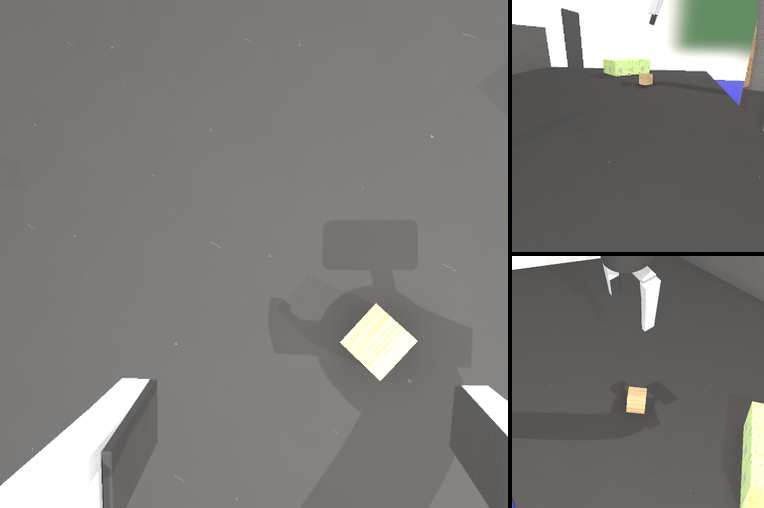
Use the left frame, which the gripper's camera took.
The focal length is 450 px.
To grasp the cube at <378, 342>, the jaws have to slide right.
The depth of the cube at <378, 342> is 13 in.
